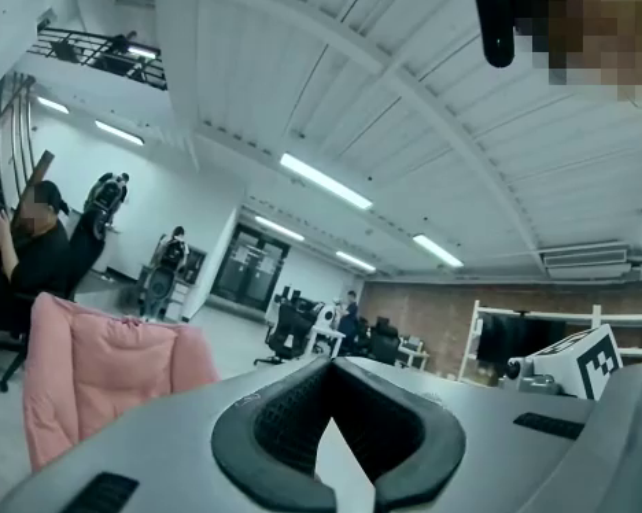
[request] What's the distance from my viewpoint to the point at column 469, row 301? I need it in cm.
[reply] Roughly 386.4 centimetres.
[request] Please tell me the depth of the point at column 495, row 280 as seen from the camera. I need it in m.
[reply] Roughly 3.421 metres.
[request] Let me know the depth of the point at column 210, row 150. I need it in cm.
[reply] Roughly 306.2 centimetres.
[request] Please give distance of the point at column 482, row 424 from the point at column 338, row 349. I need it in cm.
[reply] Roughly 371.8 centimetres.
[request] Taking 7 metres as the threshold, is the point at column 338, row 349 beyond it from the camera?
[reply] No.
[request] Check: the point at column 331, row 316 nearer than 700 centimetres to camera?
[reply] Yes.
